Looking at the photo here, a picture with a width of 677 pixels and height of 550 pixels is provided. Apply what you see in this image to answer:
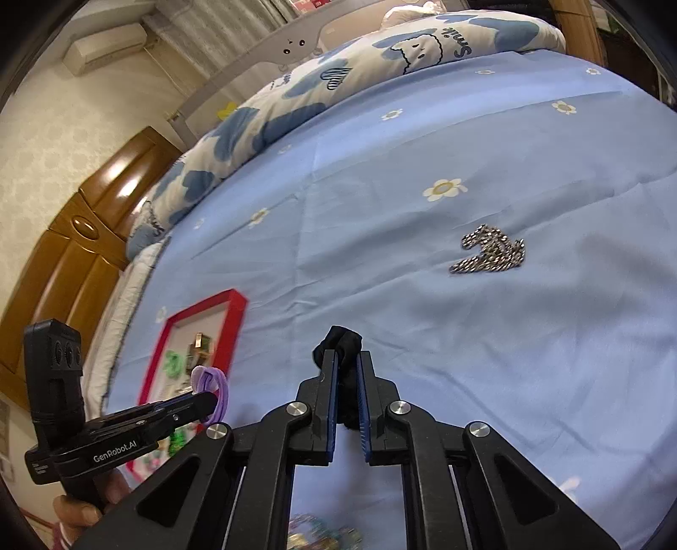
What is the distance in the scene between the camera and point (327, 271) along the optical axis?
0.903 feet

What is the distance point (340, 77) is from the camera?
0.569m

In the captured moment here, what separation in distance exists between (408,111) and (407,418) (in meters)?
0.535

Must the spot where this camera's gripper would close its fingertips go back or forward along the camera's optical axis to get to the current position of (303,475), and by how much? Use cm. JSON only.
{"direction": "forward", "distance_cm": 3.1}

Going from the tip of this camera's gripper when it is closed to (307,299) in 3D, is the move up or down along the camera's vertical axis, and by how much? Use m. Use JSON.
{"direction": "up", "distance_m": 0.027}

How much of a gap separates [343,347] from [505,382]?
4.18 inches

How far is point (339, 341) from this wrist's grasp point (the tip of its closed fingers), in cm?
1.2

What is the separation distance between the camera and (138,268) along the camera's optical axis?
70.2 cm

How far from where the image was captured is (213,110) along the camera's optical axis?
1219mm

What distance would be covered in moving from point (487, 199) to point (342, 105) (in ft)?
1.925

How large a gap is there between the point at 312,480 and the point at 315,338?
4.95 inches

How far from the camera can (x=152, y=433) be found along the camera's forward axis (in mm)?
111

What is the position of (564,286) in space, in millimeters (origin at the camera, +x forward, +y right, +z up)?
(138, 159, 3)

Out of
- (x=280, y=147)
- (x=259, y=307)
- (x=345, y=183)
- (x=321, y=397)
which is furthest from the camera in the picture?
(x=280, y=147)

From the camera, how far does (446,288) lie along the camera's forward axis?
19.7 cm

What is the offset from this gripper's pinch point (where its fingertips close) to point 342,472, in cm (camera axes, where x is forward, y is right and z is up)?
(2.1, -0.3, -9.1)

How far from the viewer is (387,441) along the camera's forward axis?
66 millimetres

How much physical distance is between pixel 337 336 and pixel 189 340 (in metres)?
0.325

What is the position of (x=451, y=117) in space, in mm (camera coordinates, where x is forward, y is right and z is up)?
(335, 177, 287)

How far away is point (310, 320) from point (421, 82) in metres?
0.663

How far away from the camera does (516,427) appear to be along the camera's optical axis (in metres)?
0.113

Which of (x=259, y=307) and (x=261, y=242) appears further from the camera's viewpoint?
(x=261, y=242)

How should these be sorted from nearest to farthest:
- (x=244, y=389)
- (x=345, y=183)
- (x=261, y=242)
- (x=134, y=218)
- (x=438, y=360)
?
(x=438, y=360) < (x=244, y=389) < (x=345, y=183) < (x=261, y=242) < (x=134, y=218)

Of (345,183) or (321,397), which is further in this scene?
(345,183)

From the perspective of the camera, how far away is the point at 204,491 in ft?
0.132

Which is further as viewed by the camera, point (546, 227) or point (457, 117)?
point (457, 117)

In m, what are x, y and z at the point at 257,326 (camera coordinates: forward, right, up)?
(0.288, -0.101, -0.042)
